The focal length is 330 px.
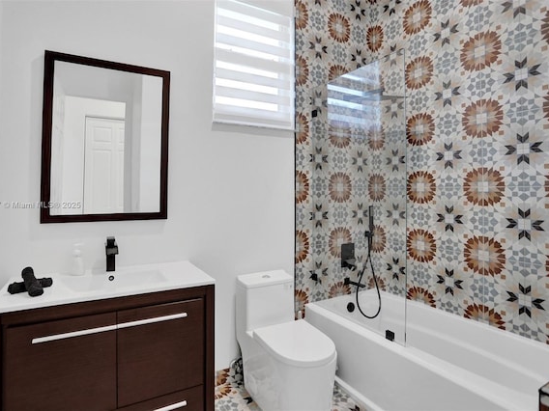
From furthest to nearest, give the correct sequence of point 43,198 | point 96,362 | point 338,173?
1. point 338,173
2. point 43,198
3. point 96,362

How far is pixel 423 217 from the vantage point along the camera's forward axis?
244cm

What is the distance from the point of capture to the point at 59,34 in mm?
1692

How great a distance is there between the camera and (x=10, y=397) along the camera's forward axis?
1.22 metres

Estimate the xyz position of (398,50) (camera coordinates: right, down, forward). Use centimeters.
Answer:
(97, -122, 261)

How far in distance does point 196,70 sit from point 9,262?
1480 millimetres

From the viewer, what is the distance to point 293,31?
7.96ft

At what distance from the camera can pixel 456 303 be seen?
2235 millimetres

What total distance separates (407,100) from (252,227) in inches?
60.1

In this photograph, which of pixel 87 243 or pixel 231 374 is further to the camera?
pixel 231 374

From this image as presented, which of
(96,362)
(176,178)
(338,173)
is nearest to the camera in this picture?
(96,362)

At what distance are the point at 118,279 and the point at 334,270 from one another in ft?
4.75

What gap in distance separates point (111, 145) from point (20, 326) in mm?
983

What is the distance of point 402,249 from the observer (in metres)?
2.44

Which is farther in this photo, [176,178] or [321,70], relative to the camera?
[321,70]

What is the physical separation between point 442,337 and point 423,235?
690 millimetres

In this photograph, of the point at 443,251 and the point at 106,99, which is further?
the point at 443,251

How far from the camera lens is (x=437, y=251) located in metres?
2.35

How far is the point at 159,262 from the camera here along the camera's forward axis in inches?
76.9

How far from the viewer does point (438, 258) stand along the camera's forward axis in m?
2.35

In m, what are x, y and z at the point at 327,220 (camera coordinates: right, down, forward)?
(0.39, 0.11, 2.45)

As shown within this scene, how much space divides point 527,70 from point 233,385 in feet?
8.43

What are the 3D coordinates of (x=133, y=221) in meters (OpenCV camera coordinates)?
(-0.81, 0.09, 1.88)
